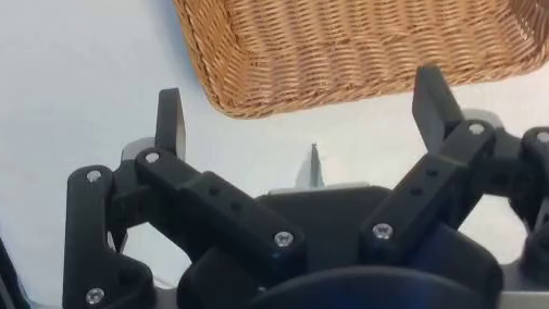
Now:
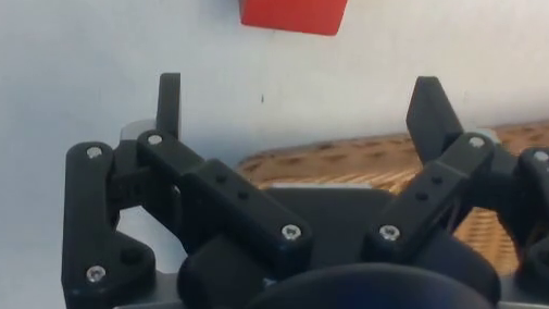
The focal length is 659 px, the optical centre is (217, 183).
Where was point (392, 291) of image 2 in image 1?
on the gripper
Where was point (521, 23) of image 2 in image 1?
out of view
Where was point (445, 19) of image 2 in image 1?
out of view
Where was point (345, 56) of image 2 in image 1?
out of view
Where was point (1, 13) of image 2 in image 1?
out of view
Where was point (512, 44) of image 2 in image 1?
out of view
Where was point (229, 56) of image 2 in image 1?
out of view
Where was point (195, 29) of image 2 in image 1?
out of view
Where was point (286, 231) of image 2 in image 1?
moved
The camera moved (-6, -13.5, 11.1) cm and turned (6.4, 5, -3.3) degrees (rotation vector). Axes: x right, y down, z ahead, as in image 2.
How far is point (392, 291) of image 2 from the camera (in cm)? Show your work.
Same point in image 1: it moves with the camera, so can't triangulate
Estimated depth ≈ 11.6 cm
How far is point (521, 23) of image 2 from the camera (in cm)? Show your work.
Same point in image 1: out of view, so can't triangulate
Estimated depth ≈ 37.4 cm
